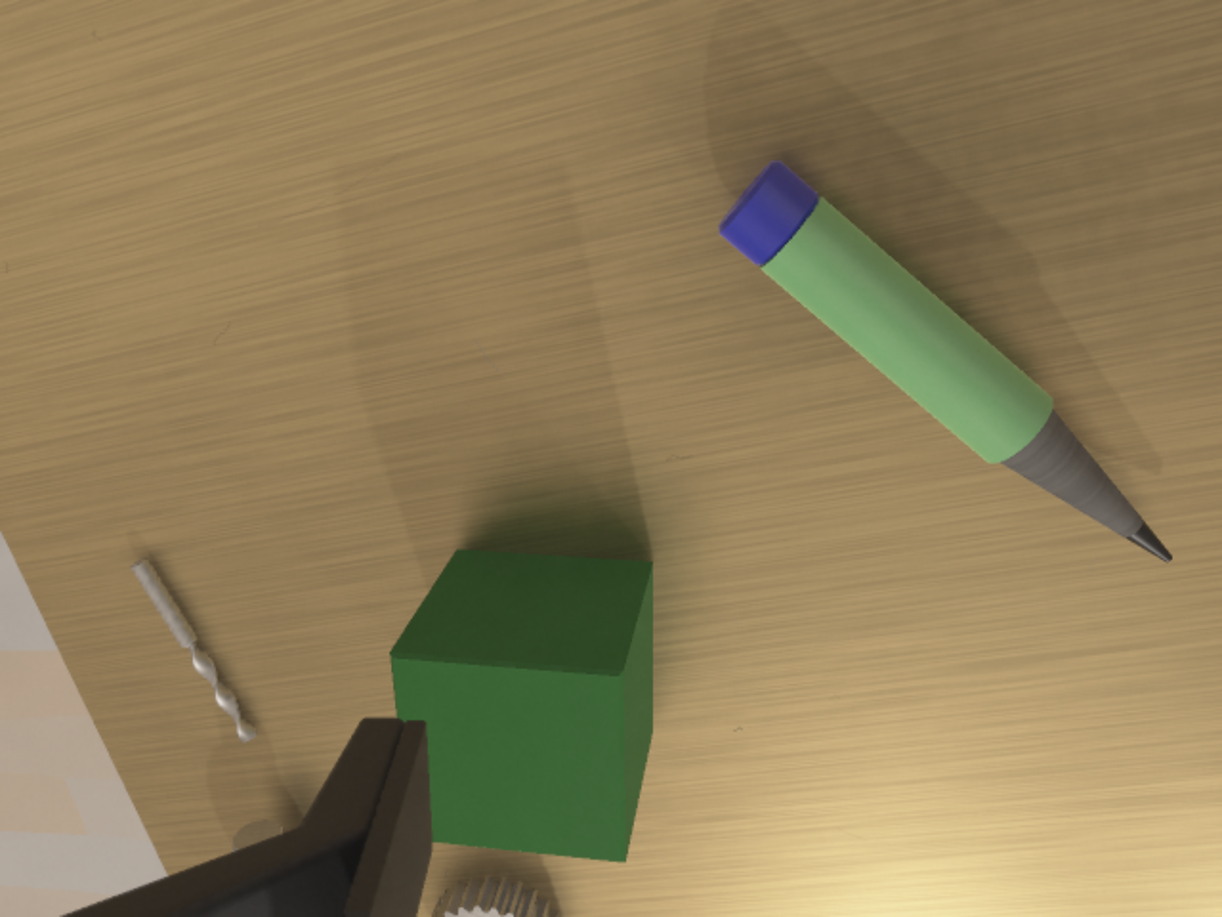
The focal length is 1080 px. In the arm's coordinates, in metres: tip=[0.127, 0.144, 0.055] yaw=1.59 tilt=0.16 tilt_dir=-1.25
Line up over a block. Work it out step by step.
Block: at (533, 700)
Where the gripper would land: (849, 396)
Error right in the picture ≈ -0.060 m
Error up in the picture ≈ -0.053 m
Picture right, in the arm's axes = (cos(yaw), sin(yaw)) = (cos(1.59), sin(1.59)) = (-0.019, 1.000)
Picture up, in the arm's axes = (-sin(yaw), cos(yaw)) = (-1.000, -0.019)
Move = error right × picture right + error up × picture up = -0.060 × (-0.019, 1.000) + (-0.053) × (-1.000, -0.019) = (0.054, -0.059) m
New position = tip + move = (0.127, 0.144) + (0.054, -0.059) = (0.181, 0.085) m
Length of the move = √(0.054² + (-0.059)²) = 0.080 m
Lined up to begin with (within 0.02 m)? 0.080 ≥ 0.02, so no
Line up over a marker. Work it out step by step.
Marker: at (921, 344)
Where the gripper would land: (849, 396)
Error right in the picture ≈ 0.011 m
Error up in the picture ≈ 0.018 m
Picture right, in the arm's axes = (cos(yaw), sin(yaw)) = (cos(1.59), sin(1.59)) = (-0.019, 1.000)
Picture up, in the arm's axes = (-sin(yaw), cos(yaw)) = (-1.000, -0.019)
Move = error right × picture right + error up × picture up = 0.011 × (-0.019, 1.000) + 0.018 × (-1.000, -0.019) = (-0.018, 0.011) m
New position = tip + move = (0.127, 0.144) + (-0.018, 0.011) = (0.109, 0.155) m
Length of the move = √((-0.018)² + 0.011²) = 0.021 m
Lined up to begin with (within 0.02 m)? 0.021 ≥ 0.02, so no
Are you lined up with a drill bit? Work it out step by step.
Drill bit: at (188, 640)
Where the gripper would land: (849, 396)
Error right in the picture ≈ -0.164 m
Error up in the picture ≈ -0.078 m
Picture right, in the arm's axes = (cos(yaw), sin(yaw)) = (cos(1.59), sin(1.59)) = (-0.019, 1.000)
Picture up, in the arm's axes = (-sin(yaw), cos(yaw)) = (-1.000, -0.019)
Move = error right × picture right + error up × picture up = -0.164 × (-0.019, 1.000) + (-0.078) × (-1.000, -0.019) = (0.081, -0.163) m
New position = tip + move = (0.127, 0.144) + (0.081, -0.163) = (0.208, -0.019) m
Length of the move = √(0.081² + (-0.163)²) = 0.182 m
Lined up (within 0.02 m)? 0.182 ≥ 0.02, so no
